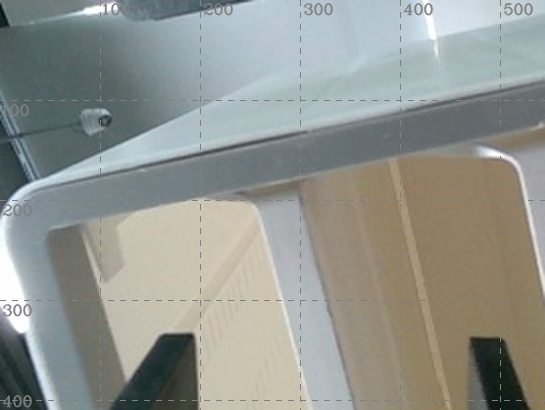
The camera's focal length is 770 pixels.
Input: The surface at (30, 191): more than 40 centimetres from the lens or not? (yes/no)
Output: no
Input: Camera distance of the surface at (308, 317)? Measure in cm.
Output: 20.4
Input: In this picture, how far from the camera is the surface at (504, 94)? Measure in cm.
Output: 17.2
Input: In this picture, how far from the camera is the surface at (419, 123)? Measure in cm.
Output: 17.8
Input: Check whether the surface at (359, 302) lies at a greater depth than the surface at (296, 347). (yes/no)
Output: yes
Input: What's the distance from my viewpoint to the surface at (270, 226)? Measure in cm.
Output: 19.7
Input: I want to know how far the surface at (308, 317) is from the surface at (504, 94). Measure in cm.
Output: 7.7
